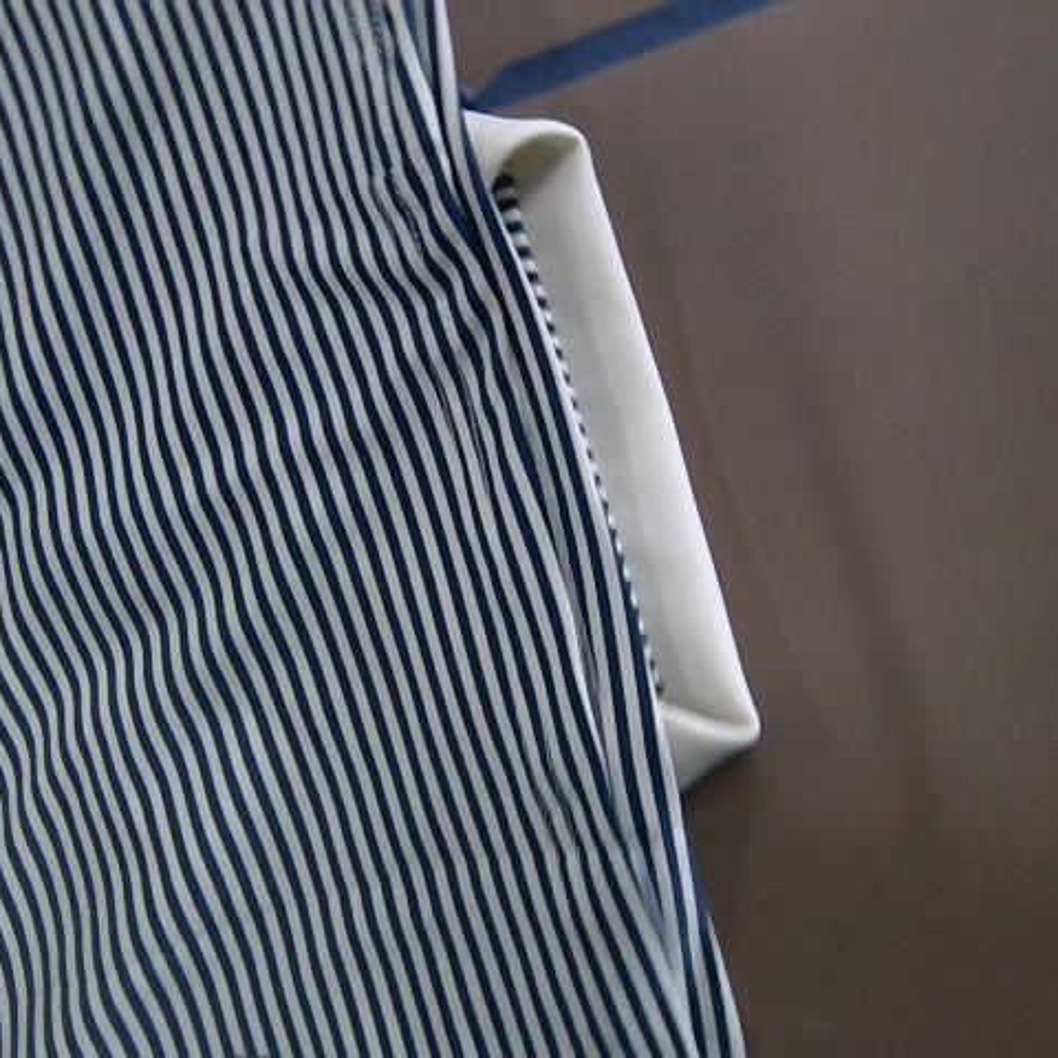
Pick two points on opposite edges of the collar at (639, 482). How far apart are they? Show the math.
Physical size ≈ 16.2 cm
Endpoints: (522, 119), (728, 756)
Size in pixels = sqrt((728 - 522)^2 + (756 - 119)^2) = 669 px
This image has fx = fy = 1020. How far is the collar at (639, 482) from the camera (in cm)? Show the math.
Depth = focal length * physical size / size in pixels = 1020 * 16.2 / 669 = 24.7 cm
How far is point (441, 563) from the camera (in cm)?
25.3
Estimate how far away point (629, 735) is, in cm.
24.6
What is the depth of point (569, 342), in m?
0.246
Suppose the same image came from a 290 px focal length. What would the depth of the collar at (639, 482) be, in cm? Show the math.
Depth = focal length * physical size / size in pixels = 290 * 16.2 / 669 = 7.0 cm
